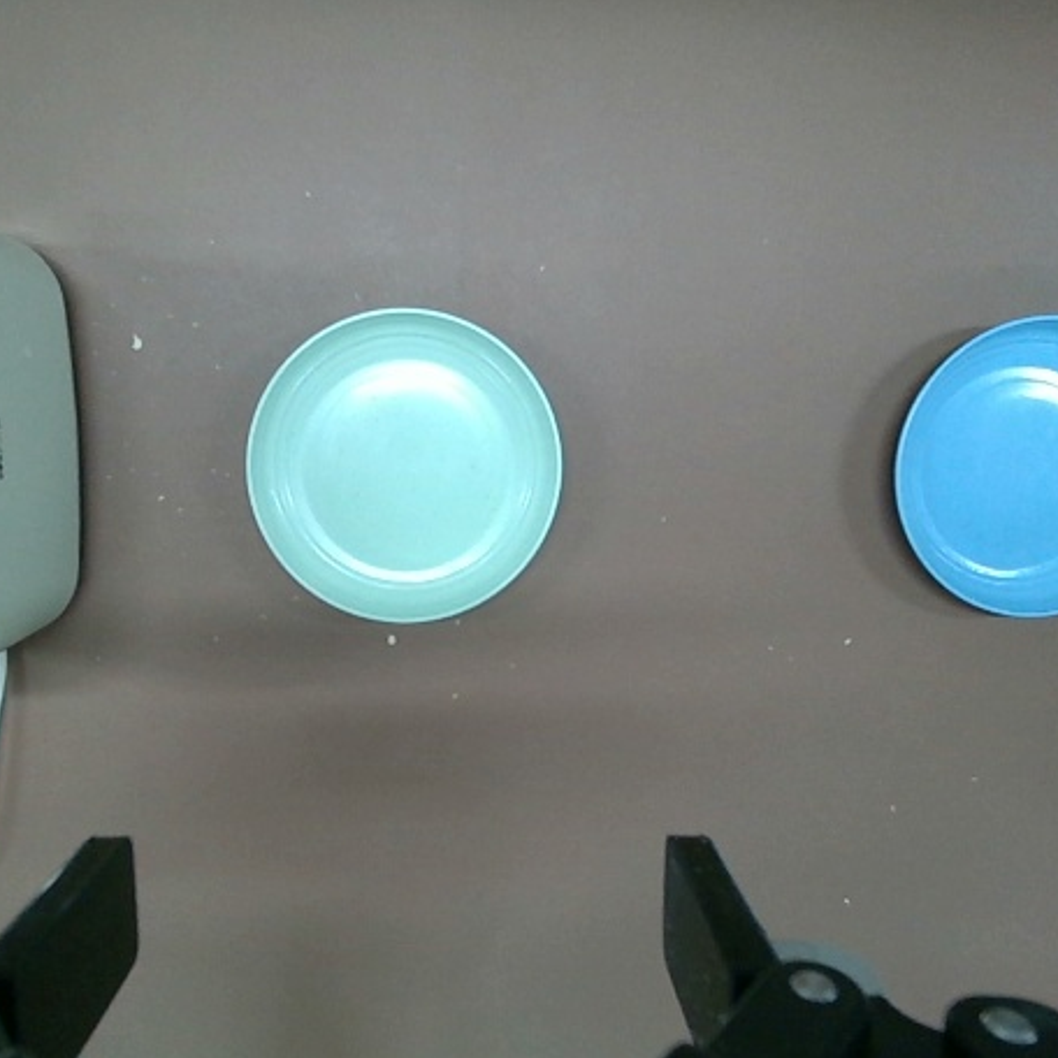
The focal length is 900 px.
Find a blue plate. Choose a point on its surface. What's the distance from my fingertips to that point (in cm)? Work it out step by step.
Where the fingertips would meet: at (403, 855), depth ≈ 16.4 cm
Blue plate: at (1042, 458), depth ≈ 60.1 cm
Forward = object depth - fingertip depth = 60.1 - 16.4 = 43.7 cm
Right of the fingertips ≈ 40.3 cm
Down from the fingertips ≈ -10.1 cm
Total distance = sqrt(forward^2 + right^2 + down^2) = sqrt(43.7^2 + 40.3^2 + (-10.1)^2) = 60.3 cm
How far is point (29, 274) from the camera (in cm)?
51.2
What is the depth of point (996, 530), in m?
0.605
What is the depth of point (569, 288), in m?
0.583
